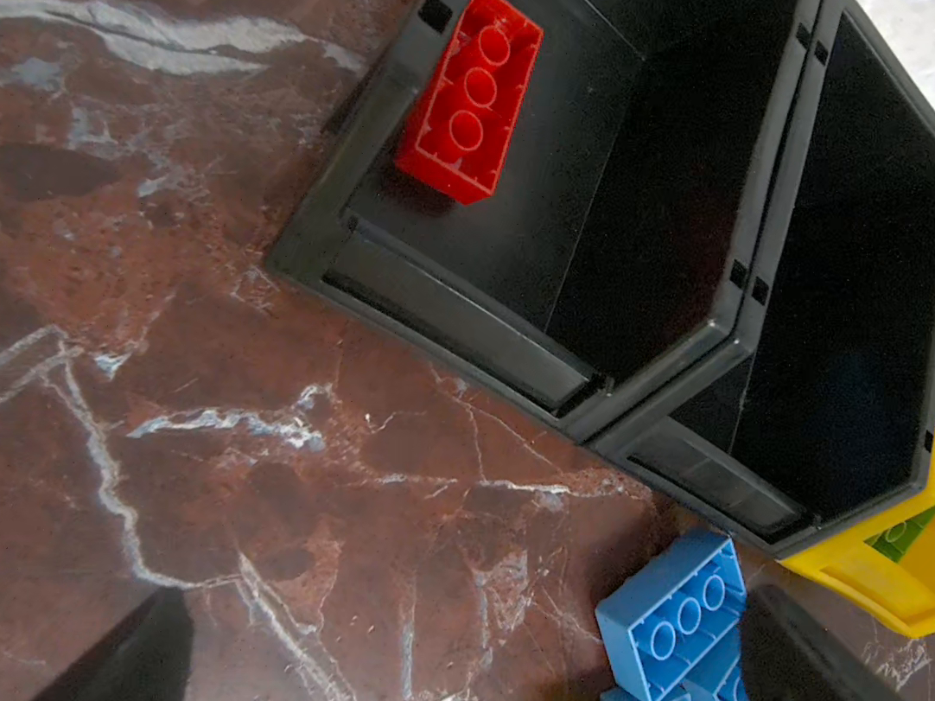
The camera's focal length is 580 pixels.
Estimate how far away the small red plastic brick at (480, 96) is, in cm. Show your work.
Actual size ≈ 6.9 cm
Edge pixels: (434, 188), (523, 14)
Apparent size = √((523 - 434)² + (188 - 14)²) = 195 px
Depth = focal length × actual size / apparent size = 580 × 6.9 / 195 = 20.5 cm
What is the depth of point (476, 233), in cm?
22.1
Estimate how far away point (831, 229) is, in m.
0.293
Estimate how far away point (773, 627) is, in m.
0.085
